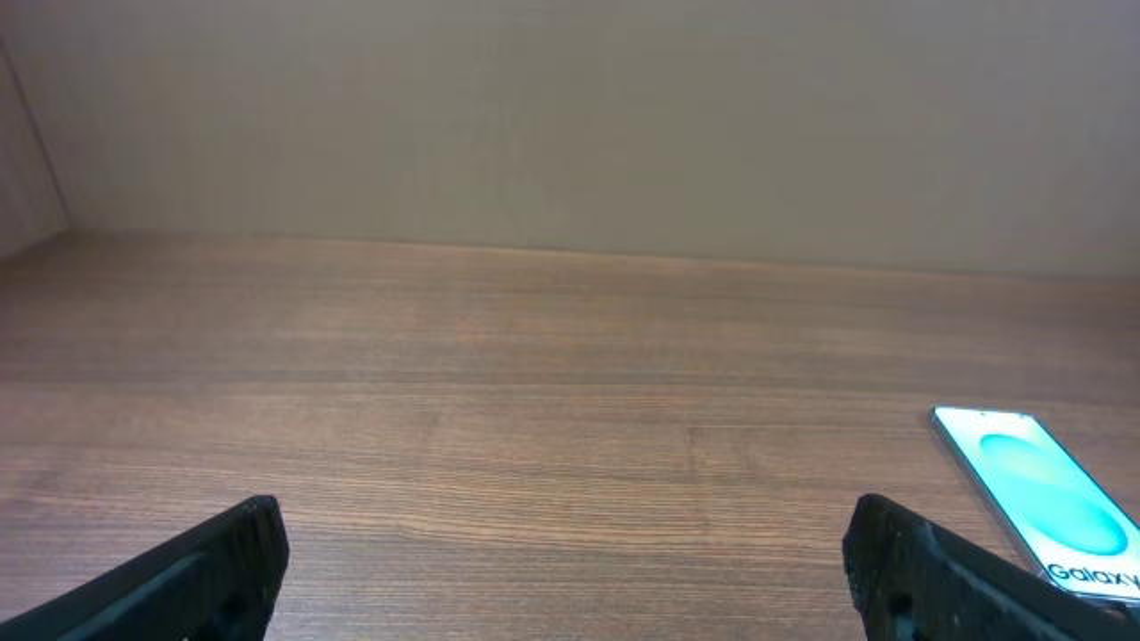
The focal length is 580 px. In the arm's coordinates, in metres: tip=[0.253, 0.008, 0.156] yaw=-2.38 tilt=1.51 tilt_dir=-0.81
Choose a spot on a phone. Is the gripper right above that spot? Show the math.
Phone: at (1074, 533)
Where the gripper would land: below the image
Offset right in the image ≈ 0.283 m
Offset up in the image ≈ 0.149 m
Image right, in the arm's axes = (cos(yaw), sin(yaw)) = (cos(-2.38), sin(-2.38)) = (-0.724, -0.690)
Image up, in the arm's axes = (-sin(yaw), cos(yaw)) = (0.690, -0.724)
Move = offset right × image right + offset up × image up = 0.283 × (-0.724, -0.690) + 0.149 × (0.690, -0.724) = (-0.102, -0.303) m
Goal = tip + move = (0.253, 0.008) + (-0.102, -0.303) = (0.151, -0.295) m
Distance to move = √((-0.102)² + (-0.303)²) = 0.320 m
Lined up (within 0.02 m)? 0.320 ≥ 0.02, so no
